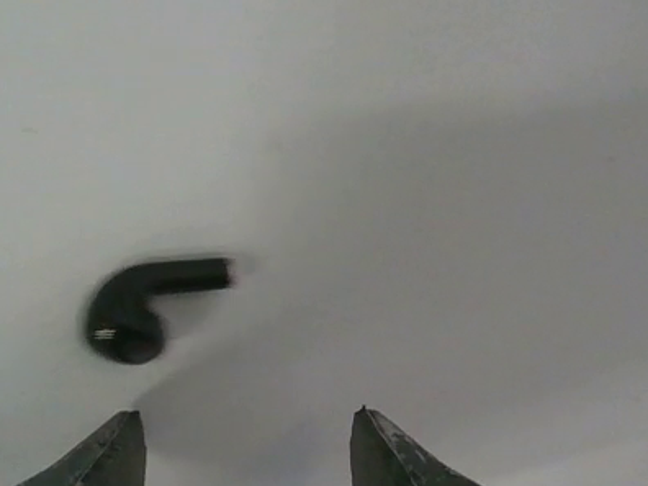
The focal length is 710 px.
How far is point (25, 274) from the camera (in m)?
0.126
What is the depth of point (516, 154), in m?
0.148
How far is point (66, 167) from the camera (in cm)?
11.9
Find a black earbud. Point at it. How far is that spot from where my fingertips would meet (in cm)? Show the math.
Where the fingertips would meet: at (245, 421), depth: about 14.9 cm
Black earbud: at (123, 329), depth: about 13.1 cm
Ahead = object depth - fingertip depth = 13.1 - 14.9 = -1.8 cm
Right of the fingertips: about -2.3 cm
Down from the fingertips: about -1.9 cm
Total distance = sqrt(ahead^2 + right^2 + down^2) = sqrt((-1.8)^2 + (-2.3)^2 + (-1.9)^2) = 3.5 cm
